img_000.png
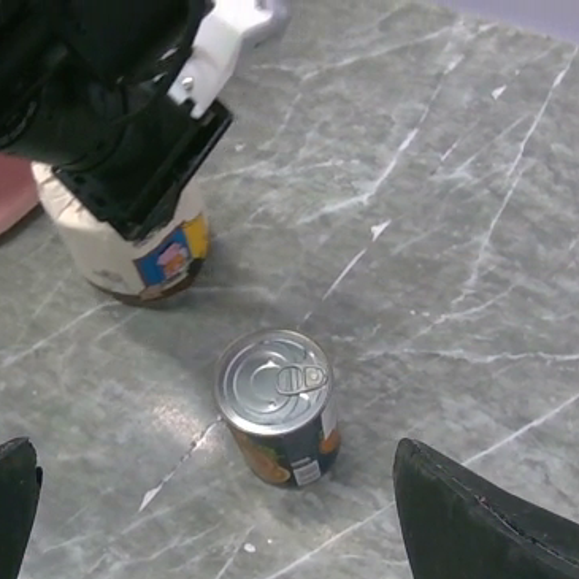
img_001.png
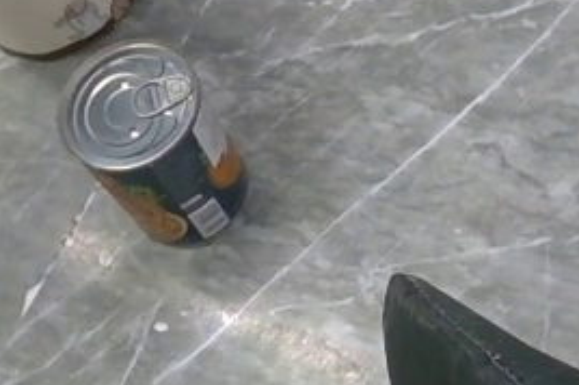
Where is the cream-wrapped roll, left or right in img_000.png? left
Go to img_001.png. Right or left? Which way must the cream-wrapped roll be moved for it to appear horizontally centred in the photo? right
